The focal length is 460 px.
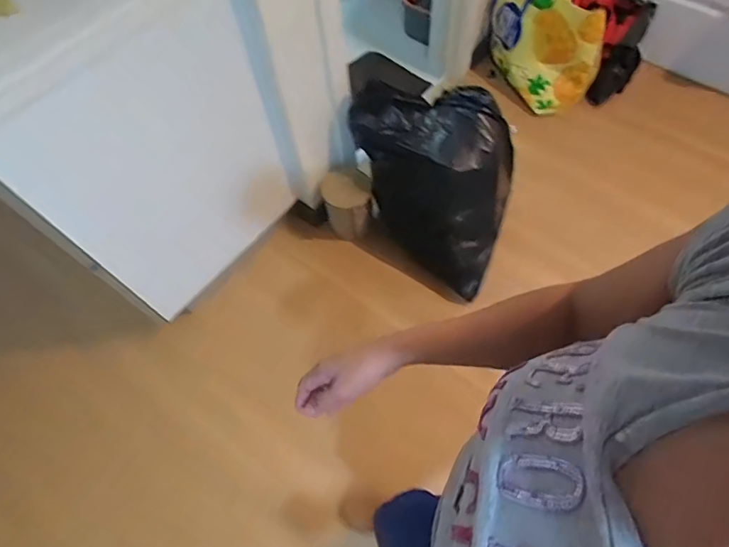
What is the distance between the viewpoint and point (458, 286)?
138.6 cm

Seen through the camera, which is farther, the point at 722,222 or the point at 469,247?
the point at 469,247

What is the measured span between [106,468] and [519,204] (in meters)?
1.393

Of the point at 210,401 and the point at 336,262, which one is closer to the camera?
the point at 210,401

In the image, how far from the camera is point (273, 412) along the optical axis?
1.233m

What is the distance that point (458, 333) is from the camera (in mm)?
456

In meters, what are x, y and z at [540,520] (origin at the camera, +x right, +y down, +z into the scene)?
(0.093, 0.130, 0.237)

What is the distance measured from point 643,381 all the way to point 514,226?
1347 mm

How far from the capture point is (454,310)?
53.97 inches

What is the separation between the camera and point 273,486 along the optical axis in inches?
44.05

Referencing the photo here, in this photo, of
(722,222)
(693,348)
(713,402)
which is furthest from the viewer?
(722,222)

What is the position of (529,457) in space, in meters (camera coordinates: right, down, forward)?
(0.095, 0.106, 0.260)

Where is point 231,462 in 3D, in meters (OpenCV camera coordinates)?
(-0.328, 0.465, 1.140)

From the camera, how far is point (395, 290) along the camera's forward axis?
139.7 cm

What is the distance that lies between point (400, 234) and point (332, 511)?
2.531ft

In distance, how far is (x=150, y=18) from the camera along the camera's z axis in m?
0.838

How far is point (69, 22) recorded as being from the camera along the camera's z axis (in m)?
0.796

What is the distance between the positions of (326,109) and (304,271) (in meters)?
0.471

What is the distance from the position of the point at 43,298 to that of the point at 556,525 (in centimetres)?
157.1

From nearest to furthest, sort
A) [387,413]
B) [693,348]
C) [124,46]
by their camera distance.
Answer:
[693,348], [124,46], [387,413]

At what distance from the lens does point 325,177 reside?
1.355 meters

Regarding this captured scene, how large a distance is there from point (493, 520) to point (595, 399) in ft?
0.319

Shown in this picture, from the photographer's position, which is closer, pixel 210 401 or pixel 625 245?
pixel 210 401
